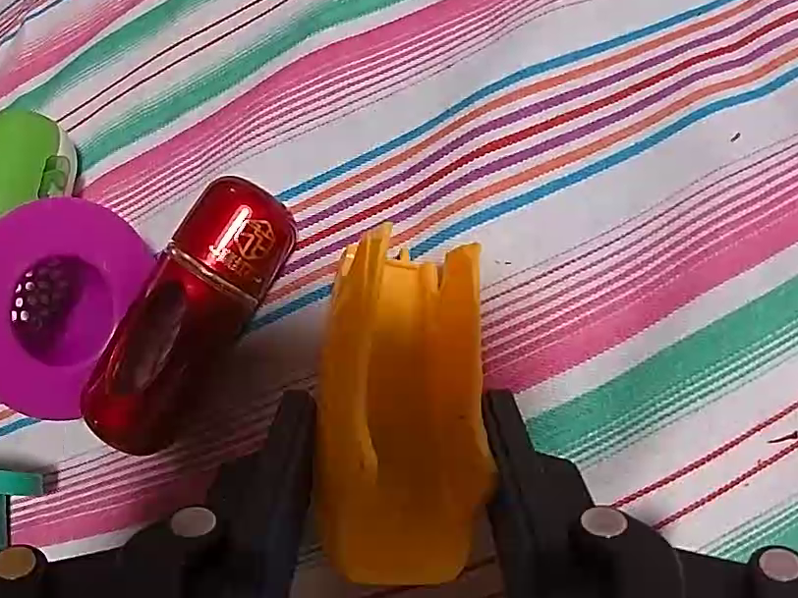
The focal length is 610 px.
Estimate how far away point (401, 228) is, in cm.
14.7
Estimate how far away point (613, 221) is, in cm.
13.2
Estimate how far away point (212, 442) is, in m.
0.140
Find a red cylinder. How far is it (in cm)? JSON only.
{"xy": [231, 245], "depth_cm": 13.4}
